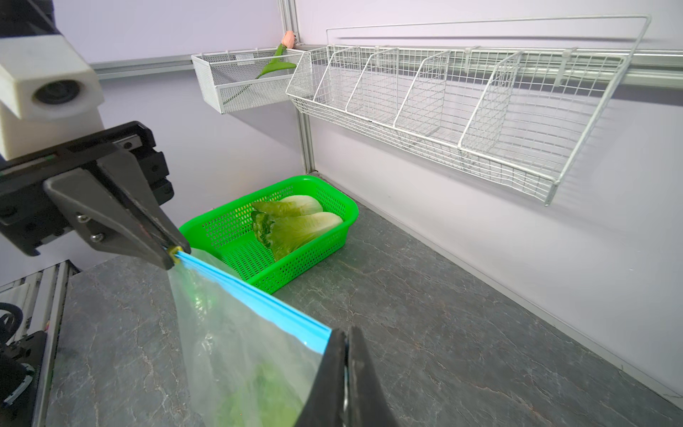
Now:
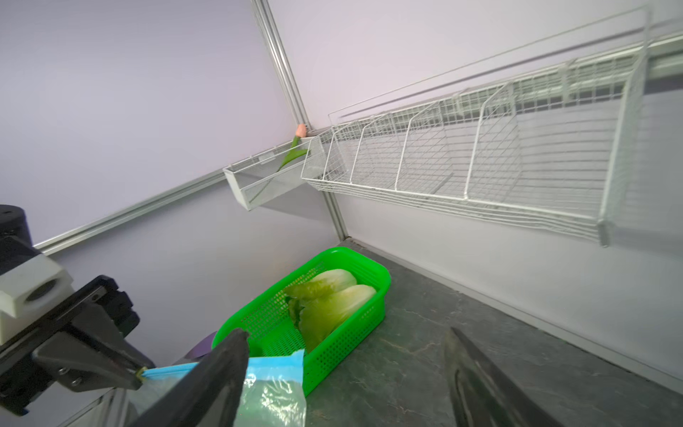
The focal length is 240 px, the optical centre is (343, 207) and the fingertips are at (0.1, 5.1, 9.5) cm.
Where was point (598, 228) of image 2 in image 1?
[550, 188]
